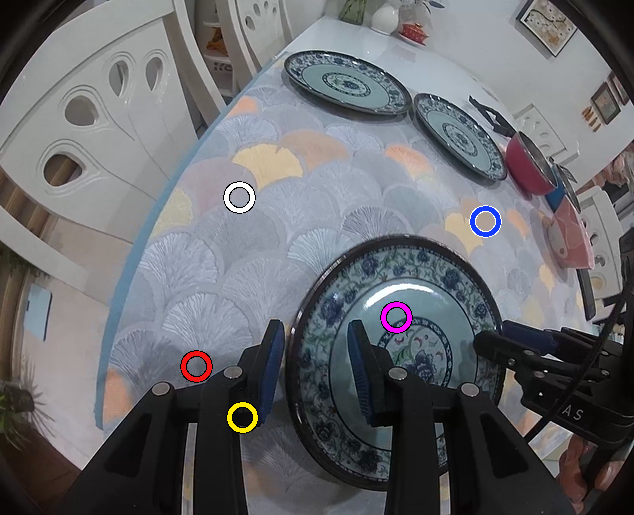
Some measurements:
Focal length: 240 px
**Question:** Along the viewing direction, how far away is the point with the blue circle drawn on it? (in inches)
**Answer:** 8.8 inches

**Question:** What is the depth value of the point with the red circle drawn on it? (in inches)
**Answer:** 4.8 inches

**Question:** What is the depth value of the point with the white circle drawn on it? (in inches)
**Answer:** 6.5 inches

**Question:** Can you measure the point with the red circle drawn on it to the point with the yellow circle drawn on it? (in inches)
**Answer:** 2.9 inches

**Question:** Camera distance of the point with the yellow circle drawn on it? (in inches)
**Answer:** 2.5 inches

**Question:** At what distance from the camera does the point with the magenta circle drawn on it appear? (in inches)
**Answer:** 5.5 inches

